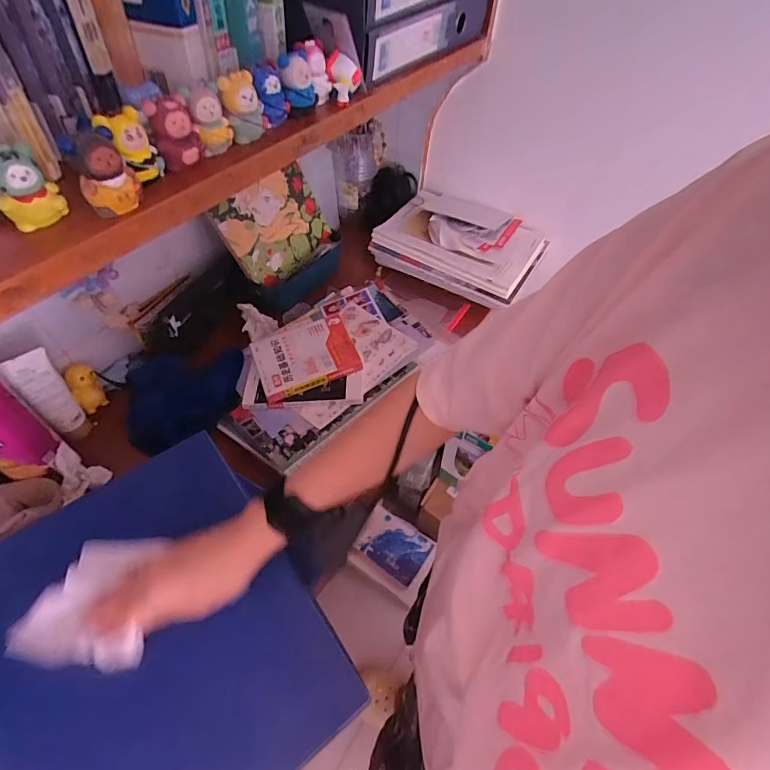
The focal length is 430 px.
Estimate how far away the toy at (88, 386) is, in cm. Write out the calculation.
Edge pixels: (72, 364), (100, 408)
Physical size ≈ 7.5 cm
Size in the image = sqrt((100 - 72)^2 + (408 - 364)^2) = 52 px
Distance = focal length * physical size / size in the image = 430 * 7.5 / 52 = 62.0 cm
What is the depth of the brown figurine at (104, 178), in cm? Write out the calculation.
Edge pixels: (80, 130), (124, 215)
Physical size ≈ 7.2 cm
Size in the image = sqrt((124 - 80)^2 + (215 - 130)^2) = 96 px
Distance = focal length * physical size / size in the image = 430 * 7.2 / 96 = 32.2 cm
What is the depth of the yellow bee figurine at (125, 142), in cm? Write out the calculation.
Edge pixels: (97, 113), (154, 181)
Physical size ≈ 7.0 cm
Size in the image = sqrt((154 - 97)^2 + (181 - 113)^2) = 89 px
Distance = focal length * physical size / size in the image = 430 * 7.0 / 89 = 33.8 cm
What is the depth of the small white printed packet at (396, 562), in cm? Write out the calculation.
Edge pixels: (360, 532), (425, 576)
Physical size ≈ 23.1 cm
Size in the image = sqrt((425 - 360)^2 + (576 - 532)^2) = 78 px
Distance = focal length * physical size / size in the image = 430 * 23.1 / 78 = 127.3 cm
